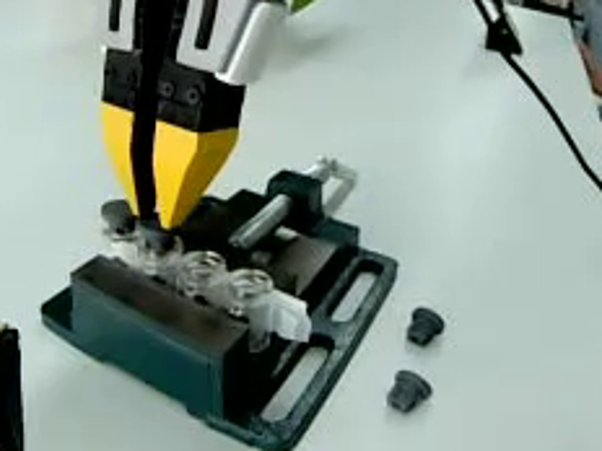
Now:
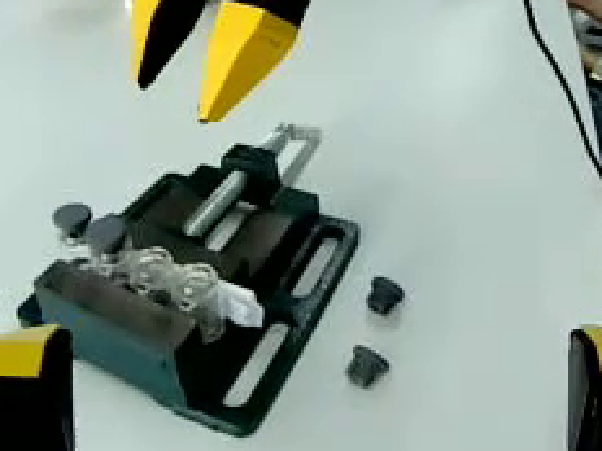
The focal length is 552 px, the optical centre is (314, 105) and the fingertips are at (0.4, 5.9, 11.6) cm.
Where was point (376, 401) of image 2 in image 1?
[417, 425]
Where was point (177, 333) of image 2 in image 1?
[226, 337]
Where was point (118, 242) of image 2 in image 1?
[166, 242]
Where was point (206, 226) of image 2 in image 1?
[252, 242]
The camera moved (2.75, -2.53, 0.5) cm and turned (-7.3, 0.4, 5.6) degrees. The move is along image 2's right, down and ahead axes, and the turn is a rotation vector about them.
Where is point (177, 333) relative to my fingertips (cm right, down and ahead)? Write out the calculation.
In image 1: (226, 337)
Lens distortion: too large to triangulate
Depth ≈ 20.0 cm
Right of the camera ≈ -5.4 cm
Down from the camera ≈ 9.0 cm
From the fingertips = (right, down, depth) − fingertips = (-5.4, 9.0, 20.0) − (0.4, 5.9, 11.6) = (-5.8, 3.1, 8.4) cm
If I closed now, would that point be between the fingertips? no
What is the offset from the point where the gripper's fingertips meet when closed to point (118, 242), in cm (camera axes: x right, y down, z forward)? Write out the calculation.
In image 1: (166, 242)
Lens distortion: too large to triangulate
Depth ≈ 22.1 cm
Right of the camera ≈ -8.4 cm
Down from the camera ≈ 5.9 cm
From the fingertips = (right, down, depth) − fingertips = (-8.4, 5.9, 22.1) − (0.4, 5.9, 11.6) = (-8.8, 0.0, 10.5) cm
If I closed now, would that point be between the fingertips? no
